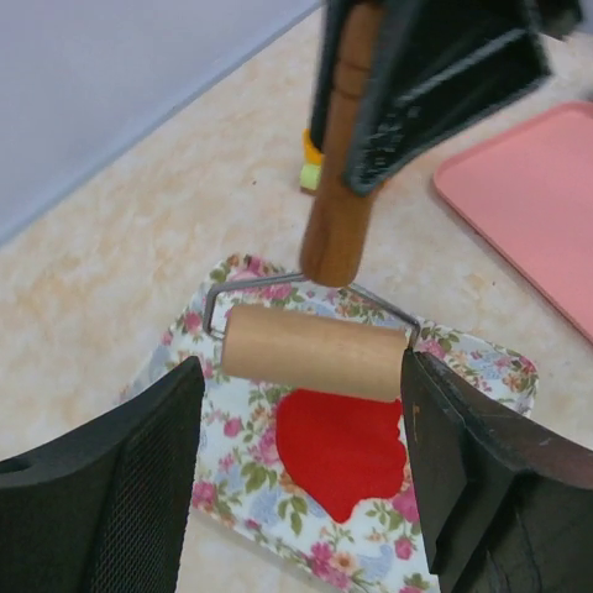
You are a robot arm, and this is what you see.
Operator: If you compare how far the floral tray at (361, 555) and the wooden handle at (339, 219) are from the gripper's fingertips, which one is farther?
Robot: The floral tray.
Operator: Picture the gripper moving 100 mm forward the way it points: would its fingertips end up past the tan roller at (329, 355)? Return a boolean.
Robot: True
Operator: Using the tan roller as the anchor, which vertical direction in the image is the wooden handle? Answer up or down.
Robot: Up.
